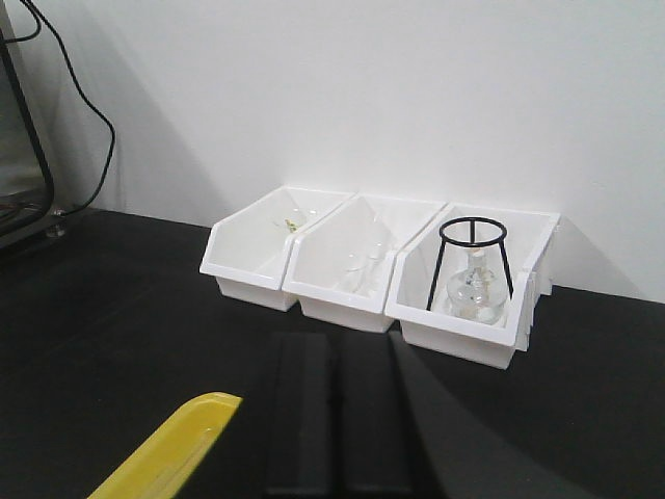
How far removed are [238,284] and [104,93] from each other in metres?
0.602

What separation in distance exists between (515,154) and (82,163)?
1019 mm

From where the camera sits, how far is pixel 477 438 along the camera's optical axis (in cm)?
7.8

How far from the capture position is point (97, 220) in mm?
1228

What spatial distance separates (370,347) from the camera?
0.349ft

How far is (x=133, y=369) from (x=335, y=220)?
1.148 ft

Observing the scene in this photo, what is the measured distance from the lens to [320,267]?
0.763 m

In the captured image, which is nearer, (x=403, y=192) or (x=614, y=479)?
(x=614, y=479)

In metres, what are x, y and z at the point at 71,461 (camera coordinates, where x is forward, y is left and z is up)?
(0.549, 0.275, -0.242)

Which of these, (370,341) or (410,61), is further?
(410,61)

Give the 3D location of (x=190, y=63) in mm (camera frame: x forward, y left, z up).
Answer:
(942, 257, 310)

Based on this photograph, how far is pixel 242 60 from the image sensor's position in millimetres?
879

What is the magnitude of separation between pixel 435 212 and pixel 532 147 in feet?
0.517

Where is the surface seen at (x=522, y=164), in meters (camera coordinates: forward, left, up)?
(0.703, -0.260, 0.094)

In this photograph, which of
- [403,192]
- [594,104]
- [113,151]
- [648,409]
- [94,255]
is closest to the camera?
[648,409]

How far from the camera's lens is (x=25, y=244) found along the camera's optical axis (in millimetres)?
1117

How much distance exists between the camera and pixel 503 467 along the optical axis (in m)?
0.070

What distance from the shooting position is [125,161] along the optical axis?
1165mm

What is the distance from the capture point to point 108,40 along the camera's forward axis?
1028mm

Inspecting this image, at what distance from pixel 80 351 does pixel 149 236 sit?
40.3 cm

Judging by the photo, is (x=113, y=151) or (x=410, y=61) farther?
(x=113, y=151)

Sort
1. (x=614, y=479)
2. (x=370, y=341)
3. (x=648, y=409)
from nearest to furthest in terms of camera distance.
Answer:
(x=370, y=341) → (x=614, y=479) → (x=648, y=409)

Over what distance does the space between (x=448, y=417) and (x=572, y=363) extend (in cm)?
58.5
